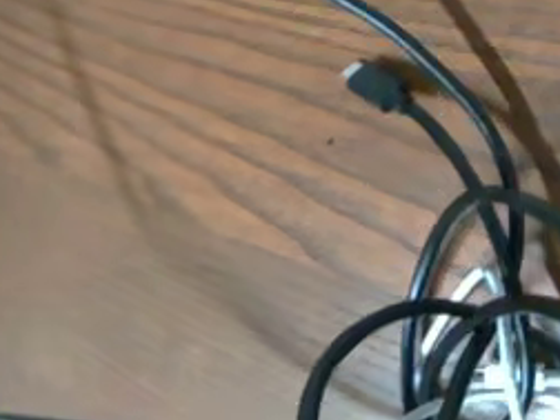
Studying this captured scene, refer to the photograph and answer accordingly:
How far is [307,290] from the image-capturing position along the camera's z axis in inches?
10.39

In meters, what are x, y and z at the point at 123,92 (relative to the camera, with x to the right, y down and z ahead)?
(-0.067, -0.051, 0.326)

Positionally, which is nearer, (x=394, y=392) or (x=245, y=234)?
(x=394, y=392)

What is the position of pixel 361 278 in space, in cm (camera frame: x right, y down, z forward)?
(2.9, 2.4, 24.8)

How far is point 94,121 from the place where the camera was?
341 millimetres

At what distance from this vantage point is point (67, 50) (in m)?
0.351

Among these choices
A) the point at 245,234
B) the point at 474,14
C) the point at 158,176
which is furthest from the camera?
the point at 158,176

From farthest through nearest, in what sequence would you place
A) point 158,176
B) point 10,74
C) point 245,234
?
point 10,74 > point 158,176 > point 245,234

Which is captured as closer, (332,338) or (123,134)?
(332,338)

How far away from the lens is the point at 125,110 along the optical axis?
325 mm

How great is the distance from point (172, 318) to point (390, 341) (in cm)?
10.9

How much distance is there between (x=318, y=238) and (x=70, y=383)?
0.570ft

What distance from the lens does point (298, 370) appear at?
0.880 feet

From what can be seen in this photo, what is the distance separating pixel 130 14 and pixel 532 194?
19.6cm

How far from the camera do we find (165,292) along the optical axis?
31.5 centimetres

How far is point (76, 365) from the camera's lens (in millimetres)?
361

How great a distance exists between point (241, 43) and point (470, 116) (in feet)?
0.332

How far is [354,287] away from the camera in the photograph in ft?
0.821

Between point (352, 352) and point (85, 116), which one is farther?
point (85, 116)

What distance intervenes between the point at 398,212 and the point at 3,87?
24.3 centimetres

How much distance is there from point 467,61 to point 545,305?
0.078 m

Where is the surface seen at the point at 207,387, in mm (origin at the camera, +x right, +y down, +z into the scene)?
(-29, 73, 300)

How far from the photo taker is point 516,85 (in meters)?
0.208
